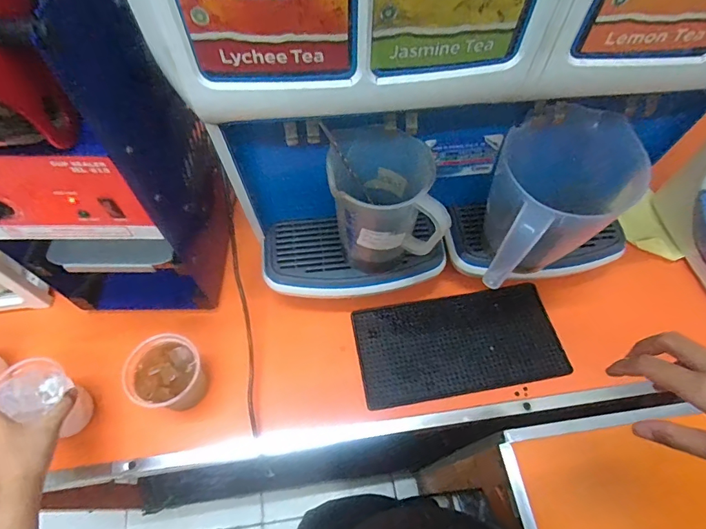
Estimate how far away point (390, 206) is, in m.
0.456
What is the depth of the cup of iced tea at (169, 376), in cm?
54.6
